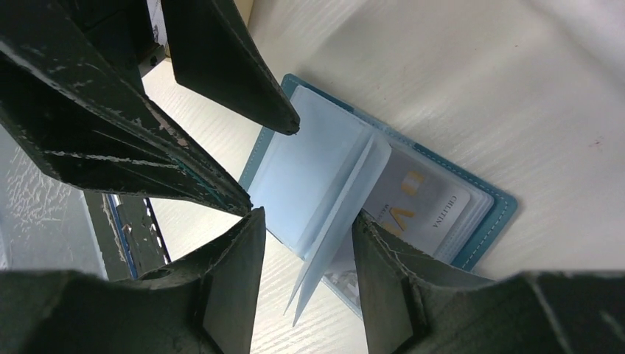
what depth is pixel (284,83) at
It's roughly 8.7 inches from the lens.
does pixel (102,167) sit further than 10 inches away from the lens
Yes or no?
No.
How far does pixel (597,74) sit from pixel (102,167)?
Somewhere around 8.5 inches.
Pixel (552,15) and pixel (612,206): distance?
The distance is about 3.4 inches.
